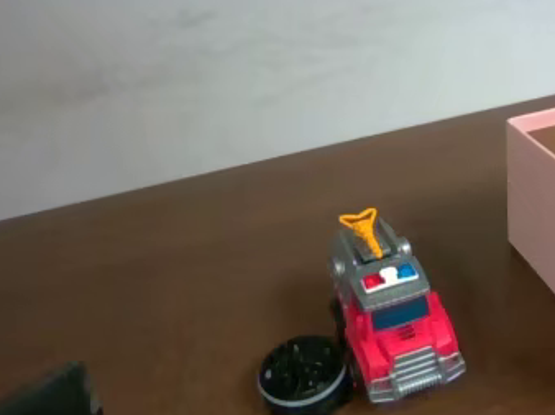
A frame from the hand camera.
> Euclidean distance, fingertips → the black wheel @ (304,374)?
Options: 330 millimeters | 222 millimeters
222 millimeters
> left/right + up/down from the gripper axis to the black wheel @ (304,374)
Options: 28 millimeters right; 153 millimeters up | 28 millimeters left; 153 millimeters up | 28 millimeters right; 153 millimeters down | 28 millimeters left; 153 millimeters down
28 millimeters left; 153 millimeters down
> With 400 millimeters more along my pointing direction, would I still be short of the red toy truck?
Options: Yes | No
No
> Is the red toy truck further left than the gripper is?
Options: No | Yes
No
